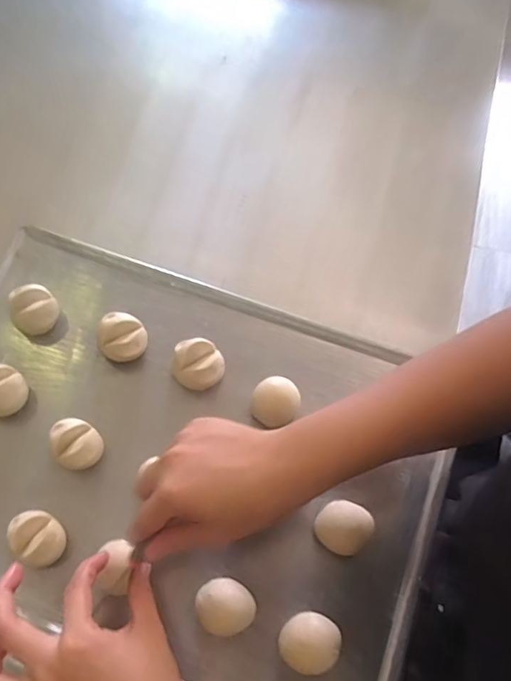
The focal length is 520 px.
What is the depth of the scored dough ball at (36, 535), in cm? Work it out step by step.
Edge pixels: (7, 539), (67, 539)
Physical span: about 4.7 cm
Span in the image = 67 - 7 = 60 px
Distance from the camera = focal length * physical span / span in the image = 520 * 4.7 / 60 = 40.7 cm
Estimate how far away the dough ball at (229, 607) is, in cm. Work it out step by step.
Edge pixels: (195, 607), (256, 607)
Physical span: about 4.6 cm
Span in the image = 256 - 195 = 61 px
Distance from the camera = focal length * physical span / span in the image = 520 * 4.6 / 61 = 39.2 cm
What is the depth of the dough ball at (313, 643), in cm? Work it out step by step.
Edge pixels: (309, 611), (309, 676)
Physical span: about 4.8 cm
Span in the image = 676 - 611 = 65 px
Distance from the camera = focal length * physical span / span in the image = 520 * 4.8 / 65 = 38.4 cm
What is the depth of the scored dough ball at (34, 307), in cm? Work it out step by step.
Edge pixels: (33, 284), (33, 337)
Physical span: about 4.9 cm
Span in the image = 337 - 284 = 53 px
Distance from the camera = focal length * physical span / span in the image = 520 * 4.9 / 53 = 48.1 cm
